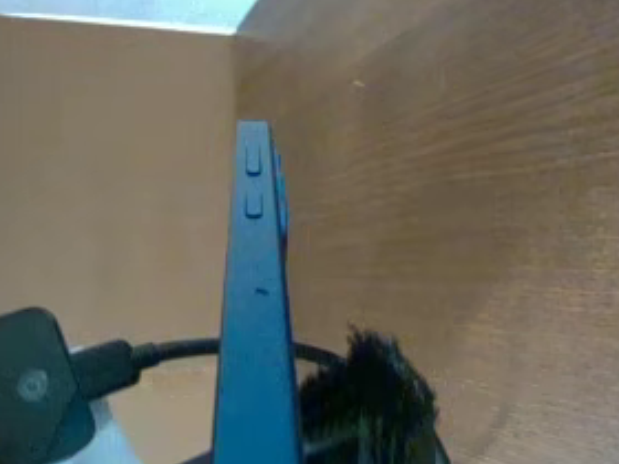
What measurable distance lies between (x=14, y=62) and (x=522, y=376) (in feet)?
2.139

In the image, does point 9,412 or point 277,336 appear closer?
point 277,336

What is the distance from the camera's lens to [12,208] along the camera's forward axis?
2.463ft

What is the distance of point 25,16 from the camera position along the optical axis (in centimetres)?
78.4

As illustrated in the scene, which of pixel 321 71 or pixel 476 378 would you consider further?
pixel 321 71

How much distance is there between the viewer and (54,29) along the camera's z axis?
2.601ft

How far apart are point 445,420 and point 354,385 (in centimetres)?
28.0

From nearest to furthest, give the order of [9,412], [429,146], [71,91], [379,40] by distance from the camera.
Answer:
[9,412]
[429,146]
[379,40]
[71,91]

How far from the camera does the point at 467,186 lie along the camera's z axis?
1.297ft

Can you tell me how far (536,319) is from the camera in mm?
336

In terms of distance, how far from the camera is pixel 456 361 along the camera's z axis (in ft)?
1.315

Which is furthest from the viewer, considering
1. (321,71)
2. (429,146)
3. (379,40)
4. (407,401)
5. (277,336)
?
(321,71)

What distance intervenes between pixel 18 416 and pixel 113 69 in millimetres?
680

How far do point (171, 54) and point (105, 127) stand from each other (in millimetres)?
121

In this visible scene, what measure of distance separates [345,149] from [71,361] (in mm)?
395

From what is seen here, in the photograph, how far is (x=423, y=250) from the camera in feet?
1.453

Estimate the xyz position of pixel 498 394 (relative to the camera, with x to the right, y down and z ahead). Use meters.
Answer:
(0.094, 0.081, 0.360)

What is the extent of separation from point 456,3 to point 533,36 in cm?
8.3

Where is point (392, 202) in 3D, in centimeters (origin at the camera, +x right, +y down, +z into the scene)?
(5.5, -1.9, 48.7)

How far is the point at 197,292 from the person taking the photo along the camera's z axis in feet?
2.661

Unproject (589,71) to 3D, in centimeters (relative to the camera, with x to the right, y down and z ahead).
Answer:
(11.6, -6.7, 30.9)

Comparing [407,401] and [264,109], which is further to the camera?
[264,109]

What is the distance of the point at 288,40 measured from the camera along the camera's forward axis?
722 millimetres
